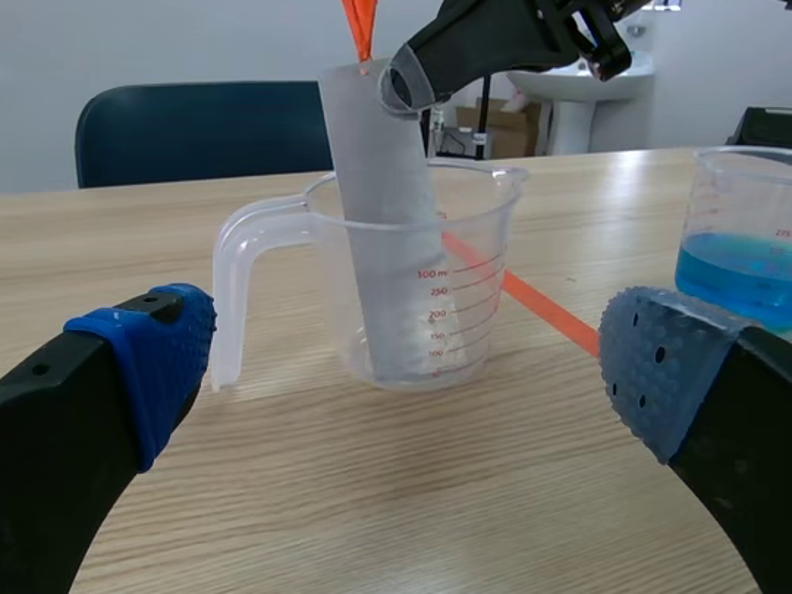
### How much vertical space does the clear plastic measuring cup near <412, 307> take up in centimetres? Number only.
8.8

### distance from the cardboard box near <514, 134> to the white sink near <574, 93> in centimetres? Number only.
37.6

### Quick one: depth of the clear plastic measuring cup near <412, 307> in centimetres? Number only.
23.1

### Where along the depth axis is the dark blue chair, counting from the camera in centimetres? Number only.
68.7

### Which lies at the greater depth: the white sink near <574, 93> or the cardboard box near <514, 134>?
cardboard box

